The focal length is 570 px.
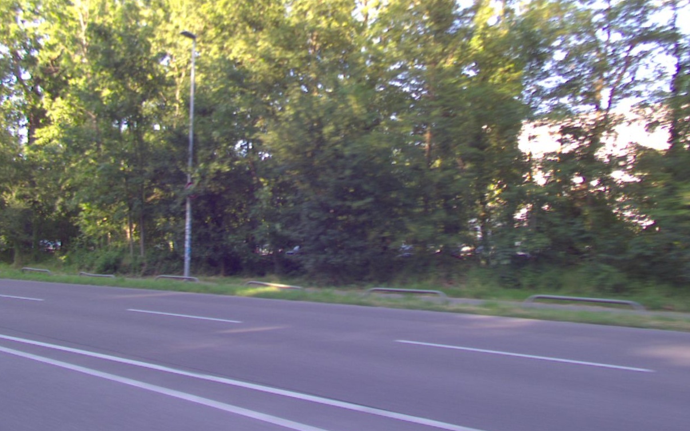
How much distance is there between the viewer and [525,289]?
49.7 ft

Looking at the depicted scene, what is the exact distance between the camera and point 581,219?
49.1ft

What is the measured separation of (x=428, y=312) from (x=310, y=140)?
6825mm

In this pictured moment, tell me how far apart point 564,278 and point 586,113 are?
209 inches

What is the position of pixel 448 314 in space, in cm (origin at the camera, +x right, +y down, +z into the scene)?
(186, 175, 1059)

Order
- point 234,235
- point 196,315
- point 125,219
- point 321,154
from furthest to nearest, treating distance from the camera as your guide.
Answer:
point 125,219, point 234,235, point 321,154, point 196,315

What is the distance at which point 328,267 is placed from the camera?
17.5 meters

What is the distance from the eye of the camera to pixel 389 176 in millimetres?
19475

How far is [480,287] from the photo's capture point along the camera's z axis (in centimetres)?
1512

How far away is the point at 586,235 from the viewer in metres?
15.0

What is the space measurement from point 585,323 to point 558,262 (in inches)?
241

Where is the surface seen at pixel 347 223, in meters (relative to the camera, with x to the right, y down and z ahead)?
(0.05, 0.22, 17.35)

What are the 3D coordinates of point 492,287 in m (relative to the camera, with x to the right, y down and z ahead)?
(3.76, 1.81, 15.10)

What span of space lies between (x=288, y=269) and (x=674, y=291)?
1329 centimetres

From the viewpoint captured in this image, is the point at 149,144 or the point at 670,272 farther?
the point at 149,144

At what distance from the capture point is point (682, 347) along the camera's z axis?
25.2ft

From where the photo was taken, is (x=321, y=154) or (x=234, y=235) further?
(x=234, y=235)

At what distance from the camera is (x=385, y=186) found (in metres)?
16.6

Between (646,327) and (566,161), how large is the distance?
307 inches

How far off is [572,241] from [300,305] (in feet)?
26.0

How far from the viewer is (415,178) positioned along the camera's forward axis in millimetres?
16965

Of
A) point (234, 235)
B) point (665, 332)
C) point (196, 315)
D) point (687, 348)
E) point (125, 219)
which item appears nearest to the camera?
point (687, 348)

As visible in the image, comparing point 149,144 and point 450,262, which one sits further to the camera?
point 149,144
